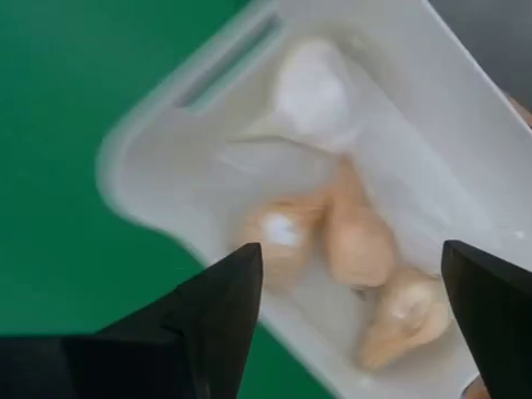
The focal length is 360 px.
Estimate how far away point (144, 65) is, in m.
0.210
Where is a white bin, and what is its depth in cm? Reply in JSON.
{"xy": [195, 116], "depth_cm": 21.5}
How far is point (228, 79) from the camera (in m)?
0.217
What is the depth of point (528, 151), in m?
0.170
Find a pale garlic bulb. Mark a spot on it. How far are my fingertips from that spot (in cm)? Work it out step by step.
Where the fingertips would meet: at (347, 262), depth ≈ 10.9 cm
Pale garlic bulb: at (389, 341), depth ≈ 20.5 cm
Forward = object depth - fingertip depth = 20.5 - 10.9 = 9.6 cm
Right of the fingertips ≈ 3.3 cm
Down from the fingertips ≈ 6.2 cm
Total distance = √(forward² + right² + down²) = √(9.6² + 3.3² + 6.2²) = 11.9 cm
